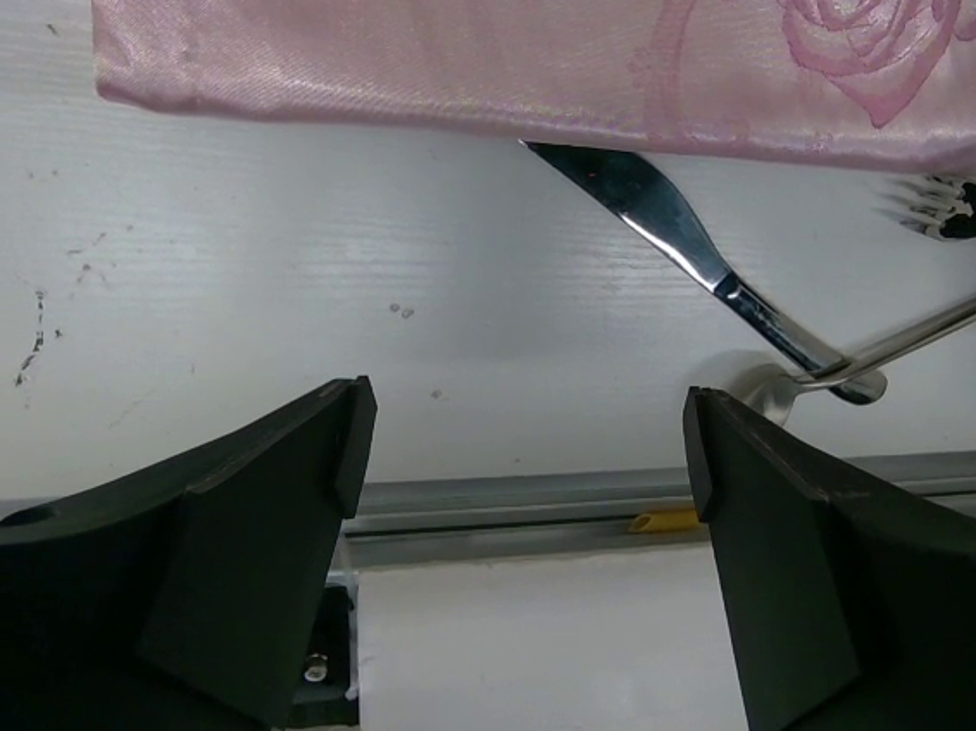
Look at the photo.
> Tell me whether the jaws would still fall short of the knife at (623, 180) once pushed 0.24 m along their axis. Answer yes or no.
no
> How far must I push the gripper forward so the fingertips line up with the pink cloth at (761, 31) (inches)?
about 5.3 in
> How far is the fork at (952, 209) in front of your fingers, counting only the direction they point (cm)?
about 13.5 cm
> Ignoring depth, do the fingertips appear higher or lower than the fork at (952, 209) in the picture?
lower
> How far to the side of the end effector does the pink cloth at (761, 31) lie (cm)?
7.4 cm right
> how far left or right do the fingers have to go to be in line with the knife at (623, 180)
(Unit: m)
0.031 m right
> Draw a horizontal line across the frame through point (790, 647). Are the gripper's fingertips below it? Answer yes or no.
no
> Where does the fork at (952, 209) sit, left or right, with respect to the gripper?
right
